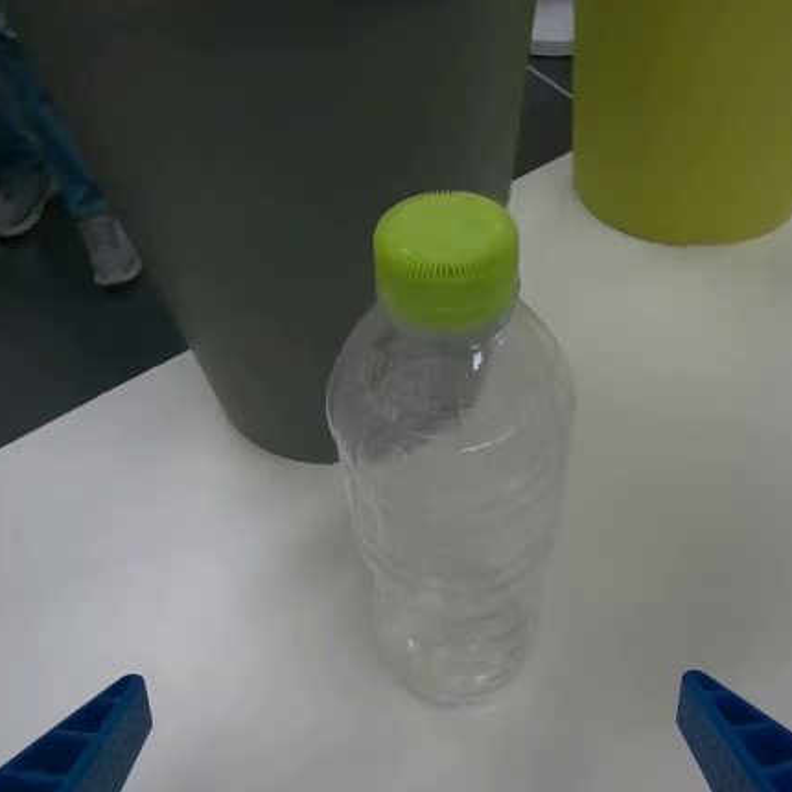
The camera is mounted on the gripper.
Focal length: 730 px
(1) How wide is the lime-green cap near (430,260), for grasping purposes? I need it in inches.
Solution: approx. 1.1 in
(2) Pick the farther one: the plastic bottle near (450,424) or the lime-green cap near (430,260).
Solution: the plastic bottle
